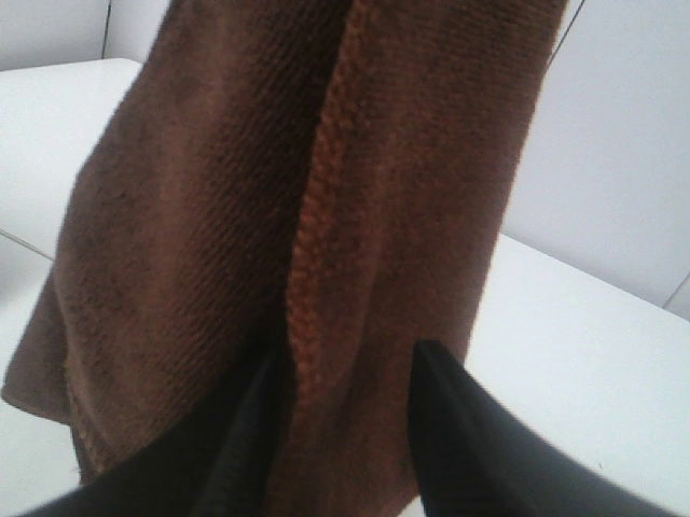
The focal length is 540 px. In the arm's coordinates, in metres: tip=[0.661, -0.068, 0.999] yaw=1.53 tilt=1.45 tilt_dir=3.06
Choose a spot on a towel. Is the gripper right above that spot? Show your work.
Towel: at (325, 215)
Going straight down, the gripper lands at: (346, 379)
Offset right in the image ~ -0.019 m
Offset up in the image ~ -0.007 m (measured parallel to the ground, though from here the point appears above the landing spot)
Image right, in the arm's axes = (cos(yaw), sin(yaw)) = (cos(1.53), sin(1.53)) = (0.041, 0.999)
Image up, in the arm's axes = (-sin(yaw), cos(yaw)) = (-0.999, 0.041)
Move = offset right * image right + offset up * image up = -0.019 * (0.041, 0.999) + (-0.007) * (-0.999, 0.041) = (0.006, -0.019) m
New position = tip + move = (0.661, -0.068) + (0.006, -0.019) = (0.667, -0.087) m
Distance to move = sqrt(0.006**2 + (-0.019)**2) = 0.01992 m
Lined up (within 0.02 m)? 0.01992 < 0.02, so yes
